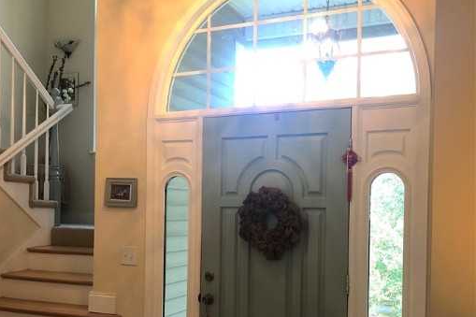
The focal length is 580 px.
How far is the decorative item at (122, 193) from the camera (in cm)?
384.2
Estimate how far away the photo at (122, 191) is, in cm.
384.2
